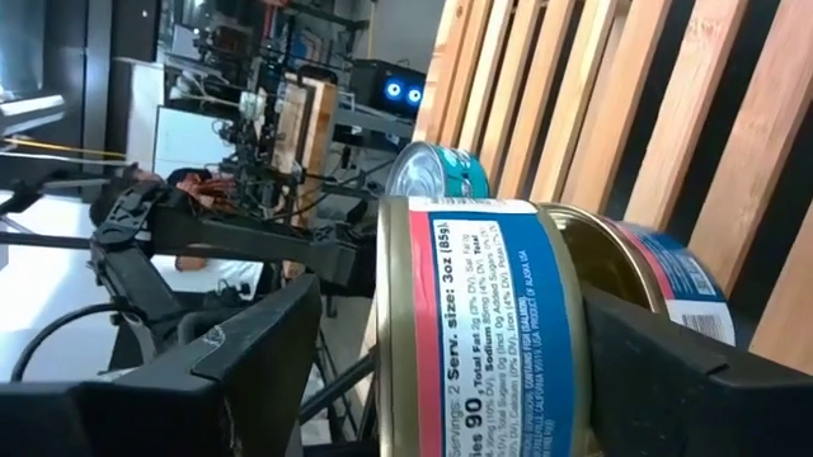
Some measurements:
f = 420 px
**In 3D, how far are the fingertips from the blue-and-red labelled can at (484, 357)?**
28 millimeters.

